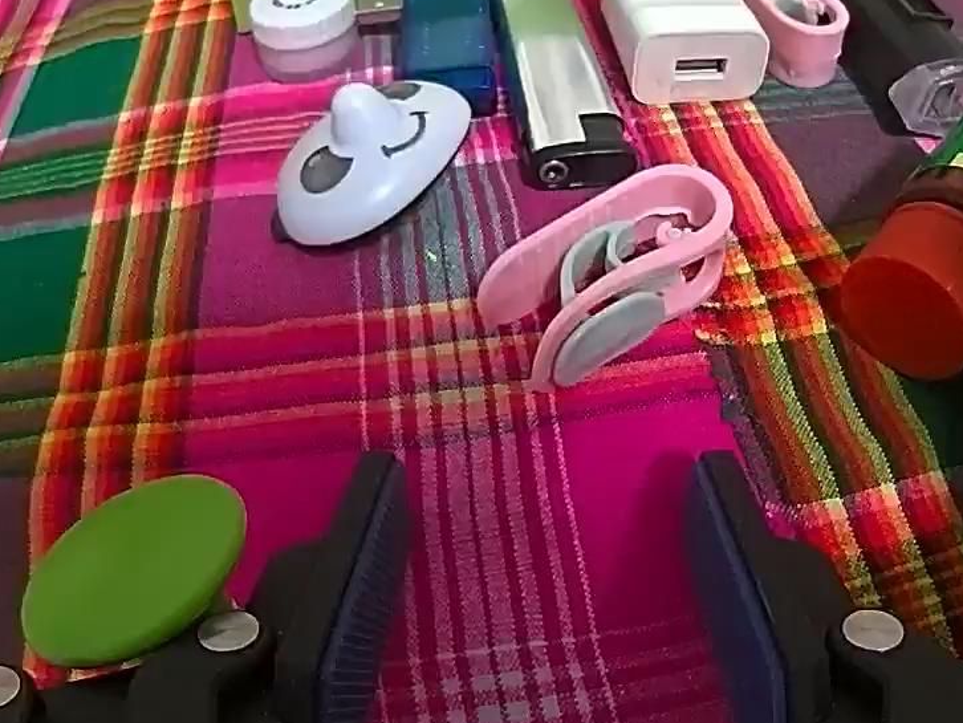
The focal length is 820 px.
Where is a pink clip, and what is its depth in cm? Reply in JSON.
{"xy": [678, 210], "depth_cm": 15.0}
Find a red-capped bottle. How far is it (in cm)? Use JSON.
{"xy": [958, 246], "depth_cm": 12.3}
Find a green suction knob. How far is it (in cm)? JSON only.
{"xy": [133, 576], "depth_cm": 8.0}
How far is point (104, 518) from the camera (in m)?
0.090
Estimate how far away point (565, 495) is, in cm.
12.5
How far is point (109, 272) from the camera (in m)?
0.156
